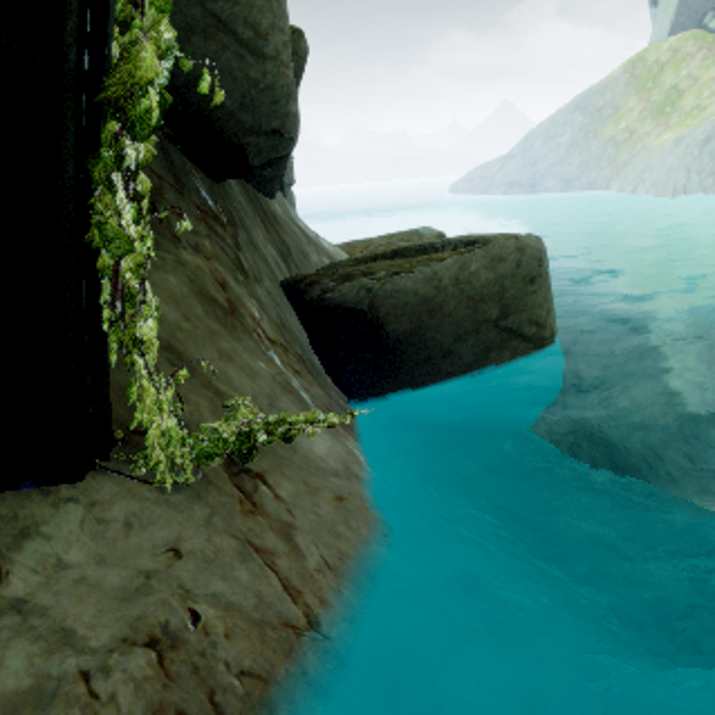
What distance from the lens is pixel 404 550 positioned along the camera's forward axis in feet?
17.6

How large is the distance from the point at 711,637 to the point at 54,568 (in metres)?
5.41

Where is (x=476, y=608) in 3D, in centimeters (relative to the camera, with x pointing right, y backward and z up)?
(83, -516, -163)

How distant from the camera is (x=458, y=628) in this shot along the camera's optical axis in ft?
16.2

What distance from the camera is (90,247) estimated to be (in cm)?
373

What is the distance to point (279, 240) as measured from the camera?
9164 millimetres

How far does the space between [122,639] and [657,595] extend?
5.40m

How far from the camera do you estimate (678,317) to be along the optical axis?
95.0ft

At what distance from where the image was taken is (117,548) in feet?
14.1

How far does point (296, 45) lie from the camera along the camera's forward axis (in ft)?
29.9

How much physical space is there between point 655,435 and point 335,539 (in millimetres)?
21490

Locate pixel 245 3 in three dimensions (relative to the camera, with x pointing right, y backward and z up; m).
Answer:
(-1.16, -7.03, 3.63)

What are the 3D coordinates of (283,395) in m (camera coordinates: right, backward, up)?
(-0.59, -6.44, -0.26)

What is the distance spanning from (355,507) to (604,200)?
151 feet

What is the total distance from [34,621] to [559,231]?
158 ft

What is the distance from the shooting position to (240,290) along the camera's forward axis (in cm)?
742

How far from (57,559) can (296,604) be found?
1.26 metres

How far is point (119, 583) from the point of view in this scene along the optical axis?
412 centimetres

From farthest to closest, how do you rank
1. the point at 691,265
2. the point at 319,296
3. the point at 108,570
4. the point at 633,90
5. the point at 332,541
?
the point at 633,90 → the point at 691,265 → the point at 319,296 → the point at 332,541 → the point at 108,570

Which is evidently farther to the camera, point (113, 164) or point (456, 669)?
point (456, 669)

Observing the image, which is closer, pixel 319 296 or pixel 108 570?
pixel 108 570

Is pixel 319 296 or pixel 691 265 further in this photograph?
pixel 691 265

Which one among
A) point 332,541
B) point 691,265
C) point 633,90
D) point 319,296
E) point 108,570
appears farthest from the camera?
point 633,90
